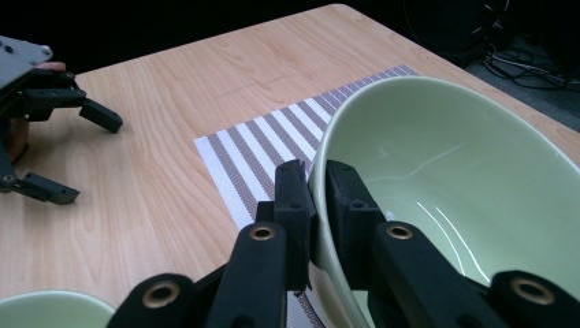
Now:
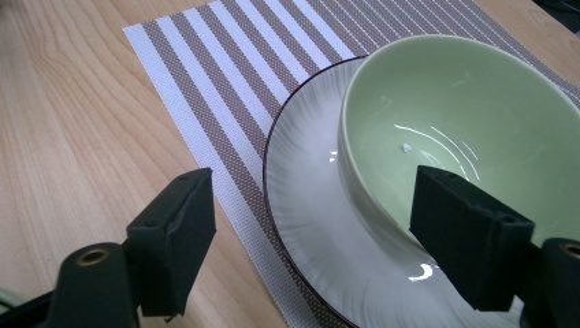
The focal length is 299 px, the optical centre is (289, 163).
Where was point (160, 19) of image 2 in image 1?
[219, 132]
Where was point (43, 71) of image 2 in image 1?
[139, 172]
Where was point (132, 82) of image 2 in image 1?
[197, 177]
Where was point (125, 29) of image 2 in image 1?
[195, 140]
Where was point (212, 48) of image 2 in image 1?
[256, 150]
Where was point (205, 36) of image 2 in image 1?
[251, 142]
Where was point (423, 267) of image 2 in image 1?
hidden
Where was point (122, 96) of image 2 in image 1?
[190, 187]
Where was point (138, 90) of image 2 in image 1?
[202, 183]
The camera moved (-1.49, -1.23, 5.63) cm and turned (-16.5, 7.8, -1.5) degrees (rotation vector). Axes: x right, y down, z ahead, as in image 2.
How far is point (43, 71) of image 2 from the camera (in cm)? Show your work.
In image 1: (139, 172)
Lens distortion: small
Corrected for the turn = (139, 172) rotated by (16.5, -7.8, 1.5) degrees = (78, 76)
Shift in x = 78 - 43 = 35 px
Pixels from centre = 78 - 289 = -211 px
Depth = (focal length * move right - pixels from centre * move ahead) / shift = (299 * (-1.49) - (-211) * 5.63) / 35 = (-445.51 - (-1187.93)) / 35 = 742.42 / 35 = 21.2 cm
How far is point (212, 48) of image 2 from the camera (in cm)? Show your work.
In image 1: (256, 150)
Lens distortion: small
Corrected for the turn = (256, 150) rotated by (16.5, -7.8, 1.5) degrees = (212, 57)
Shift in y = 57 - 48 = 9 px, too small to triangulate
Depth by eye: about 23.3 cm
